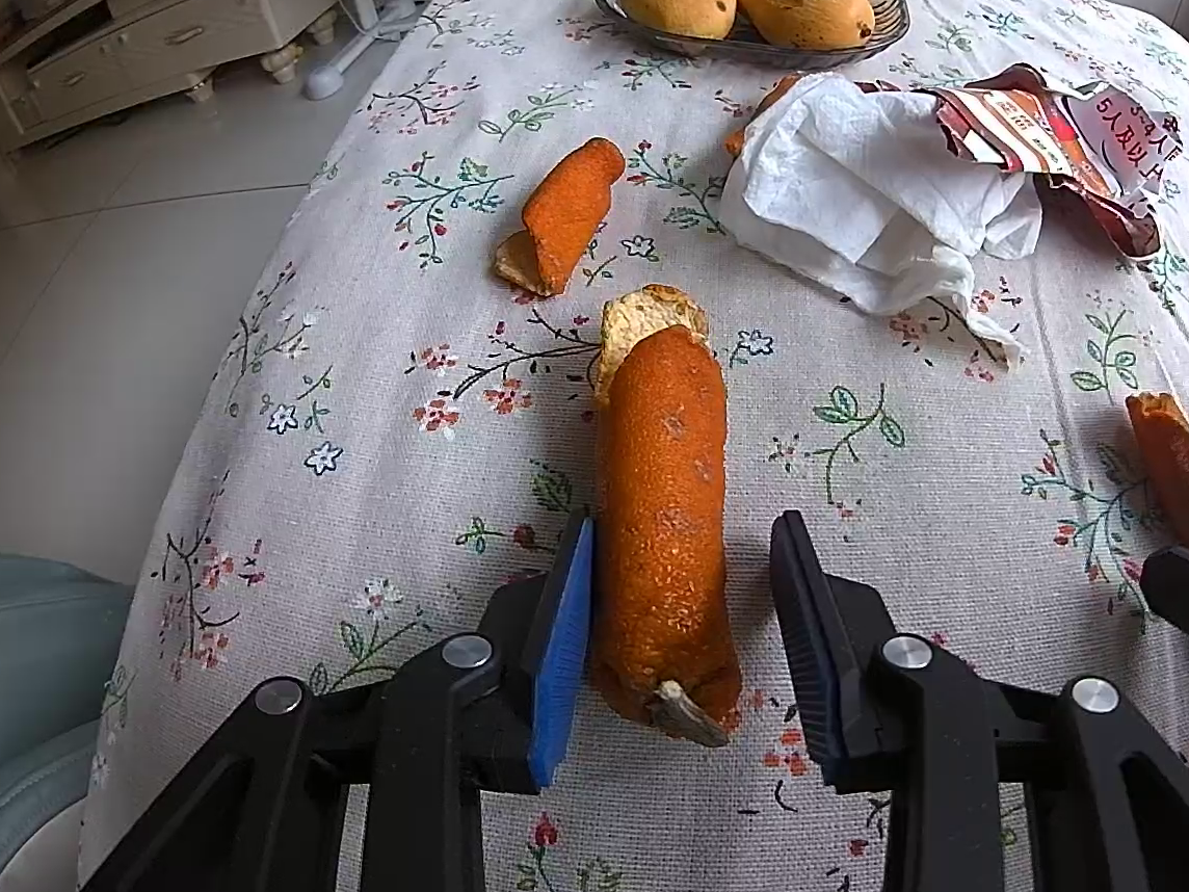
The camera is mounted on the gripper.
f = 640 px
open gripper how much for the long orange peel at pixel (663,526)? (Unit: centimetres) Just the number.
2.4

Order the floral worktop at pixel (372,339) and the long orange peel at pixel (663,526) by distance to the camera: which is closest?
long orange peel

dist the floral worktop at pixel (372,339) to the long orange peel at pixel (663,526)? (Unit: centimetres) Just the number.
10.0

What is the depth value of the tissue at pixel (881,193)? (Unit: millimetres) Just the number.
157

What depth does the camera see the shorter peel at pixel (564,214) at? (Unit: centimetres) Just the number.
16.6

